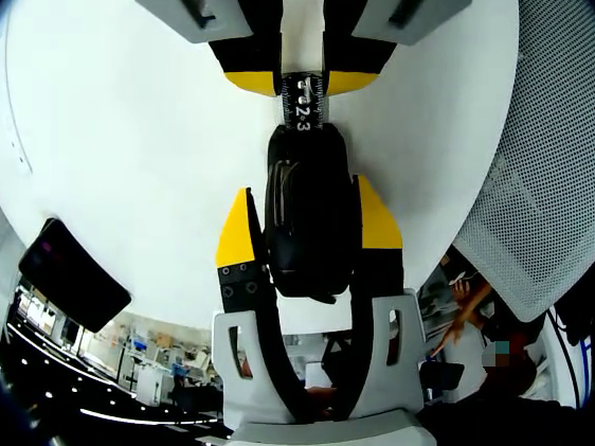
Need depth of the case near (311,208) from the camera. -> 10.2 cm
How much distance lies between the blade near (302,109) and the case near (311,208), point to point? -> 6.1 cm
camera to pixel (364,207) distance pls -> 11.3 cm
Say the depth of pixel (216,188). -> 17.0 cm
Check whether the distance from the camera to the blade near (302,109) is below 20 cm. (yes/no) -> yes
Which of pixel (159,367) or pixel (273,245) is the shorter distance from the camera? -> pixel (273,245)
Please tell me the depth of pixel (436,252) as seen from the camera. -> 25.8 cm
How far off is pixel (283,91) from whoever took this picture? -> 11.0 cm
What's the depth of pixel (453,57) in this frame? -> 9.5 cm
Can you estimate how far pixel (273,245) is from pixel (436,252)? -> 25.3 cm
